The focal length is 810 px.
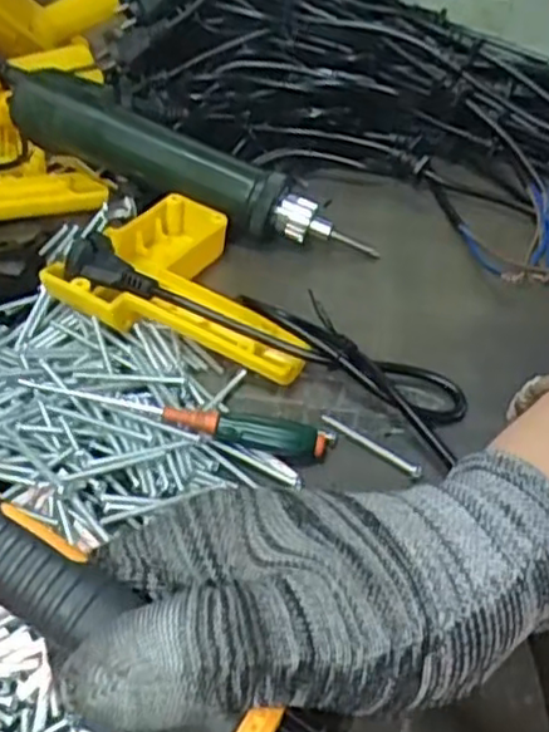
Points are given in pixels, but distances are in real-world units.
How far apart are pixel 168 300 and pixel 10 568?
25.7cm

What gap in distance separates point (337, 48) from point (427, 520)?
1.593ft

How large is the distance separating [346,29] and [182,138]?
0.177 meters

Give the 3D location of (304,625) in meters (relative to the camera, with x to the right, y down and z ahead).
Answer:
(0.006, 0.055, 0.170)

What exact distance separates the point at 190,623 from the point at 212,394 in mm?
255

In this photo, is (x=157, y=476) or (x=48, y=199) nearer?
(x=157, y=476)

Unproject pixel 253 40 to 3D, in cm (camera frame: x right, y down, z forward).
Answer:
(-1.6, -24.5, 62.1)

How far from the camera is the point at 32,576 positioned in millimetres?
186

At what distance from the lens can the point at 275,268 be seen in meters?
0.511

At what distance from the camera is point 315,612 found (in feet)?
0.564

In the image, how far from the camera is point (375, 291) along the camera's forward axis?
48.1cm

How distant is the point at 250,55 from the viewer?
61.7 cm

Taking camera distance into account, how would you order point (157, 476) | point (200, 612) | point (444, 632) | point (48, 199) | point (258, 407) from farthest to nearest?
point (48, 199)
point (258, 407)
point (157, 476)
point (444, 632)
point (200, 612)

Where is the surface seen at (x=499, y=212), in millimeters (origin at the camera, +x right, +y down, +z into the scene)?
(148, -101, 537)

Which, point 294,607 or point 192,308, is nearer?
point 294,607

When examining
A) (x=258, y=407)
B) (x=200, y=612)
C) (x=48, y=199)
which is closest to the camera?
(x=200, y=612)

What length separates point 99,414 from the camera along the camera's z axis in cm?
39.0

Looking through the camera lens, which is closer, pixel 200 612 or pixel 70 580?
pixel 200 612

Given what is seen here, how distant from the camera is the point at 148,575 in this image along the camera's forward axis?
0.194m

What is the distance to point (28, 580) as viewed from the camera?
0.186m

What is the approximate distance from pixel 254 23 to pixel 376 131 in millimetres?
127

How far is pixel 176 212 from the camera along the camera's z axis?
20.31 inches

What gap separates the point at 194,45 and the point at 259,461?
0.375m
